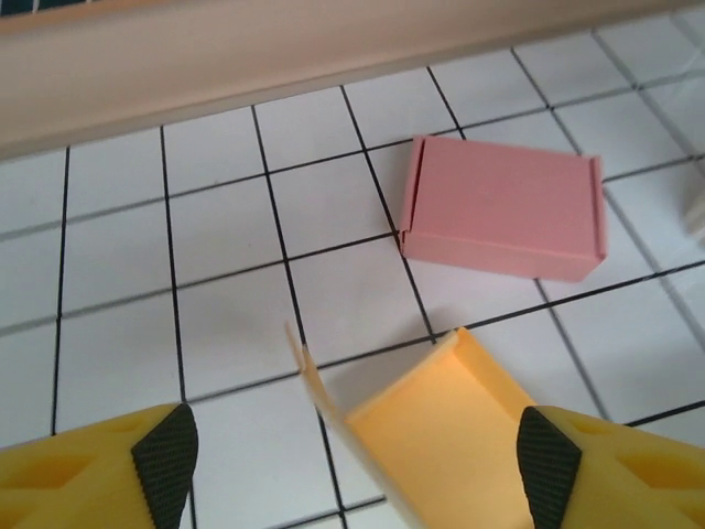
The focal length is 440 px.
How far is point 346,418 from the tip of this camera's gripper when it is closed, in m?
0.24

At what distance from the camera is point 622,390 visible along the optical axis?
32.1cm

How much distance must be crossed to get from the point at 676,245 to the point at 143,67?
1.751 feet

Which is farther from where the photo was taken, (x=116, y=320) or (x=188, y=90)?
(x=188, y=90)

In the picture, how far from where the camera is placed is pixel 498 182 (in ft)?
1.18

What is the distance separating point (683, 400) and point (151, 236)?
1.492 ft

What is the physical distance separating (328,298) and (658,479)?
30.2cm

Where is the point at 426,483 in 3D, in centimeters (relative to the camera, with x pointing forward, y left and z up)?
(29.9, -5.3, -14.9)

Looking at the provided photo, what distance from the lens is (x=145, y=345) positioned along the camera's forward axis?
0.35 m

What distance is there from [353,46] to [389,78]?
5.5 centimetres

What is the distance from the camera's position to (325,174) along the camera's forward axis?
42.5cm

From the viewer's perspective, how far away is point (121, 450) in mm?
71

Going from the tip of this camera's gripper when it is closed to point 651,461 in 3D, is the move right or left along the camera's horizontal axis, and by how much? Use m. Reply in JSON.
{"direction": "right", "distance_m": 0.047}

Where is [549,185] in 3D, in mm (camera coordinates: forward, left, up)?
(356, -163, 67)

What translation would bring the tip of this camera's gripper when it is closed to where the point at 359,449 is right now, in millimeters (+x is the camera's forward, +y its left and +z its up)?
(218, -5, -96)

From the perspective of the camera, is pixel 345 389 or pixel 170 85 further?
pixel 170 85

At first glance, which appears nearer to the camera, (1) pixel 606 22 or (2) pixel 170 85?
(2) pixel 170 85

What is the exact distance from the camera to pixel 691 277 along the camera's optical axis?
0.36 metres

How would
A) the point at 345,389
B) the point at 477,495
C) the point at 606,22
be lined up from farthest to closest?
the point at 606,22, the point at 345,389, the point at 477,495

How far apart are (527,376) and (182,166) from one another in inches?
14.61

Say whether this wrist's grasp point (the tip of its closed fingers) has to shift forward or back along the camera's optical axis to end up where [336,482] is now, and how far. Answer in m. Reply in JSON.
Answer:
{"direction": "forward", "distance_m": 0.209}

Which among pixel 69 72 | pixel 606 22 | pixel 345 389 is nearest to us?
pixel 345 389

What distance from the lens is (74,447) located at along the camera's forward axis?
0.07 metres

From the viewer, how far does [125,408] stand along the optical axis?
0.33 metres

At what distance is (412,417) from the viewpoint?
31.9cm

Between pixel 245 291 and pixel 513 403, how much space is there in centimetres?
22.8

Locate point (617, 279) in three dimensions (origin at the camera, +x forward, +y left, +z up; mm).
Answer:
(361, -223, -10)
